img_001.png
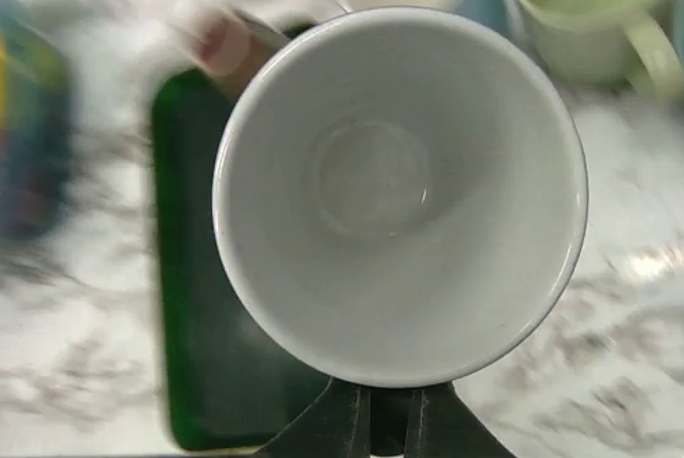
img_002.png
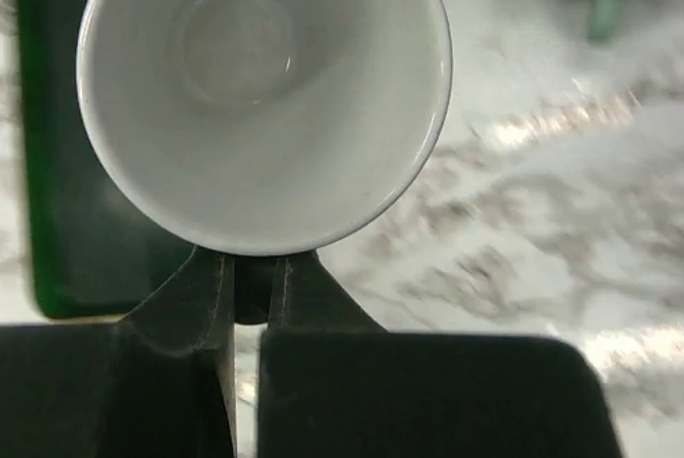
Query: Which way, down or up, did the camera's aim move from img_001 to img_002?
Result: down
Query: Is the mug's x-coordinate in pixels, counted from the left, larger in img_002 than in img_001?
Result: no
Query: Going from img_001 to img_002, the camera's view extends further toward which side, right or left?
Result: right
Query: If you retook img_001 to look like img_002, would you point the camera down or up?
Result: down
